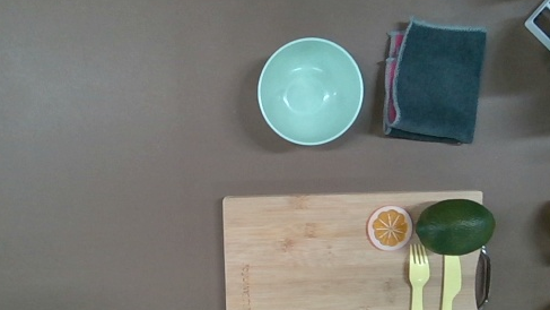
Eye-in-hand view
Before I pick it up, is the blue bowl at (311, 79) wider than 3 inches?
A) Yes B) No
A

